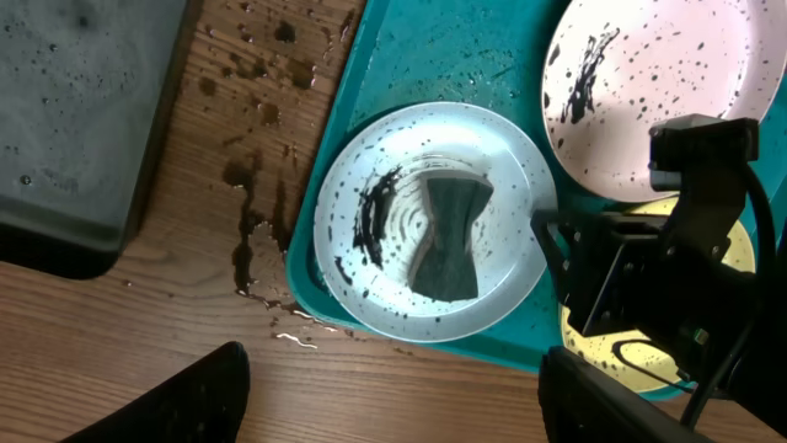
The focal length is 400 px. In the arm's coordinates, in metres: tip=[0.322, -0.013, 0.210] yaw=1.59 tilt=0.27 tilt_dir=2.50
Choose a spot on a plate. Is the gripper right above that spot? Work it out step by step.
Plate: pixel (444, 135)
Where the gripper would land: (346, 199)
Error right in the image ≈ 0.073 m
Error up in the image ≈ 0.047 m
Image right, in the arm's axes = (cos(yaw), sin(yaw)) = (cos(1.59), sin(1.59)) = (-0.019, 1.000)
Image up, in the arm's axes = (-sin(yaw), cos(yaw)) = (-1.000, -0.019)
Move = error right · image right + error up · image up = 0.073 · (-0.019, 1.000) + 0.047 · (-1.000, -0.019) = (-0.048, 0.072) m
Target = tip + move = (0.322, -0.013) + (-0.048, 0.072) = (0.274, 0.059) m
Length of the move = √((-0.048)² + 0.072²) = 0.087 m
Lined up (within 0.02 m)? 0.087 ≥ 0.02, so no
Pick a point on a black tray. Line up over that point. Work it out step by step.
Black tray: pixel (94, 53)
Where the gripper would land: (346, 199)
Error right in the image ≈ -0.156 m
Error up in the image ≈ 0.096 m
Image right, in the arm's axes = (cos(yaw), sin(yaw)) = (cos(1.59), sin(1.59)) = (-0.019, 1.000)
Image up, in the arm's axes = (-sin(yaw), cos(yaw)) = (-1.000, -0.019)
Move = error right · image right + error up · image up = -0.156 · (-0.019, 1.000) + 0.096 · (-1.000, -0.019) = (-0.093, -0.158) m
Target = tip + move = (0.322, -0.013) + (-0.093, -0.158) = (0.229, -0.171) m
Length of the move = √((-0.093)² + (-0.158)²) = 0.183 m
Lined up already (within 0.02 m)? 0.183 ≥ 0.02, so no
